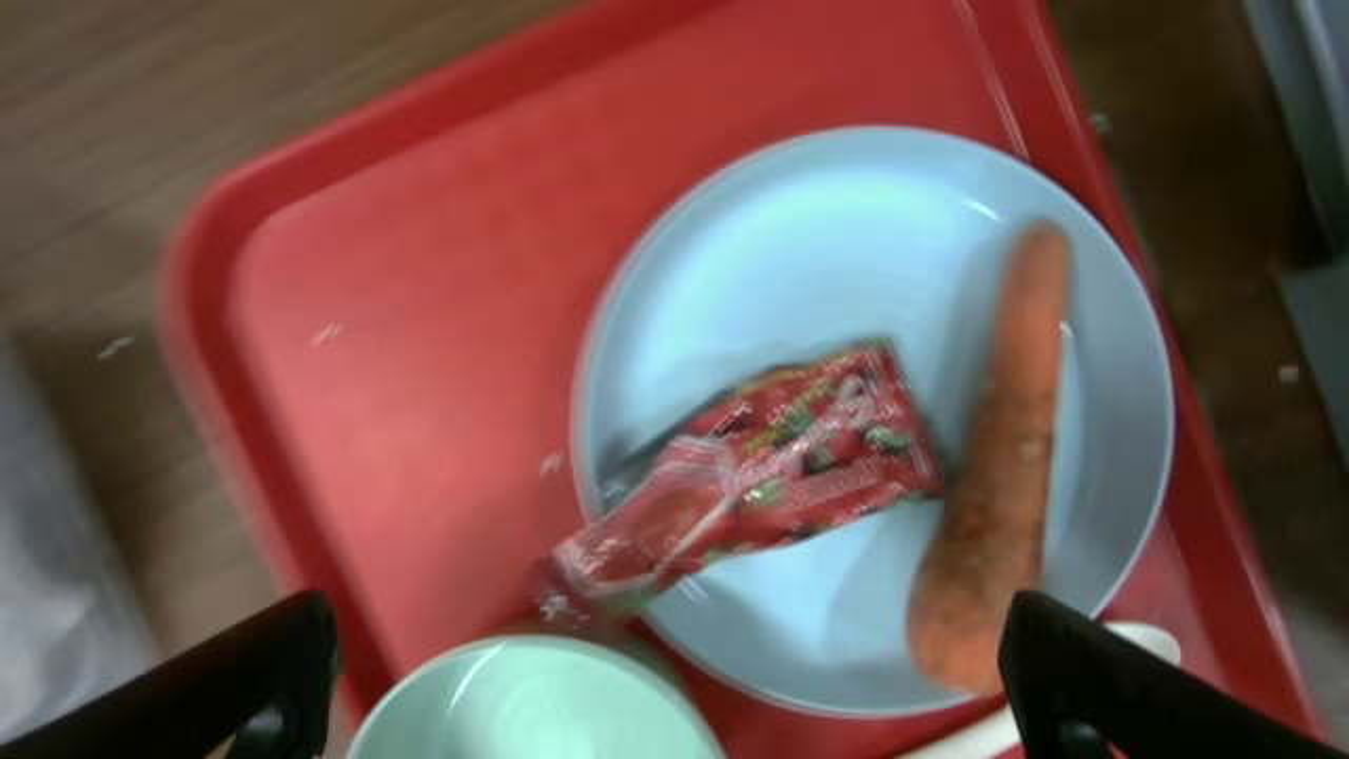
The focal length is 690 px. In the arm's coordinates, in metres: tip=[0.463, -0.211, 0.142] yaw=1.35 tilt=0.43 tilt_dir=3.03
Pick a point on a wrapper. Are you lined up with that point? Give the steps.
Wrapper: pixel (751, 483)
Spot straight below the gripper: (691, 479)
Gap right in the image ≈ 0.019 m
Gap up in the image ≈ -0.003 m
Image right, in the arm's axes = (cos(yaw), sin(yaw)) = (cos(1.35), sin(1.35)) = (0.219, 0.976)
Image up, in the arm's axes = (-sin(yaw), cos(yaw)) = (-0.976, 0.219)
Move = gap right × image right + gap up × image up = 0.019 × (0.219, 0.976) + (-0.003) × (-0.976, 0.219) = (0.007, 0.018) m
Goal = tip + move = (0.463, -0.211) + (0.007, 0.018) = (0.470, -0.193) m
Distance to move = √(0.007² + 0.018²) = 0.019 m
Lined up (within 0.02 m)? 0.019 < 0.02, so yes
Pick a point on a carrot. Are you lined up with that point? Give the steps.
Carrot: pixel (993, 496)
Spot straight below the gripper: (691, 479)
Gap right in the image ≈ 0.091 m
Gap up in the image ≈ -0.003 m
Image right, in the arm's axes = (cos(yaw), sin(yaw)) = (cos(1.35), sin(1.35)) = (0.219, 0.976)
Image up, in the arm's axes = (-sin(yaw), cos(yaw)) = (-0.976, 0.219)
Move = gap right × image right + gap up × image up = 0.091 × (0.219, 0.976) + (-0.003) × (-0.976, 0.219) = (0.023, 0.088) m
Goal = tip + move = (0.463, -0.211) + (0.023, 0.088) = (0.486, -0.123) m
Distance to move = √(0.023² + 0.088²) = 0.091 m
Lined up (within 0.02 m)? 0.091 ≥ 0.02, so no
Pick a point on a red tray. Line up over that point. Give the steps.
Red tray: pixel (401, 317)
Spot straight below the gripper: (691, 479)
Gap right in the image ≈ -0.102 m
Gap up in the image ≈ 0.051 m
Image right, in the arm's axes = (cos(yaw), sin(yaw)) = (cos(1.35), sin(1.35)) = (0.219, 0.976)
Image up, in the arm's axes = (-sin(yaw), cos(yaw)) = (-0.976, 0.219)
Move = gap right × image right + gap up × image up = -0.102 × (0.219, 0.976) + 0.051 × (-0.976, 0.219) = (-0.072, -0.088) m
Goal = tip + move = (0.463, -0.211) + (-0.072, -0.088) = (0.391, -0.299) m
Distance to move = √((-0.072)² + (-0.088)²) = 0.114 m
Lined up before moving (within 0.02 m)? 0.114 ≥ 0.02, so no
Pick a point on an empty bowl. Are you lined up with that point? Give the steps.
Empty bowl: pixel (553, 707)
Spot straight below the gripper: (691, 479)
Gap right in the image ≈ -0.049 m
Gap up in the image ≈ -0.088 m
Image right, in the arm's axes = (cos(yaw), sin(yaw)) = (cos(1.35), sin(1.35)) = (0.219, 0.976)
Image up, in the arm's axes = (-sin(yaw), cos(yaw)) = (-0.976, 0.219)
Move = gap right × image right + gap up × image up = -0.049 × (0.219, 0.976) + (-0.088) × (-0.976, 0.219) = (0.075, -0.067) m
Goal = tip + move = (0.463, -0.211) + (0.075, -0.067) = (0.538, -0.278) m
Distance to move = √(0.075² + (-0.067)²) = 0.101 m
Lined up (within 0.02 m)? 0.101 ≥ 0.02, so no
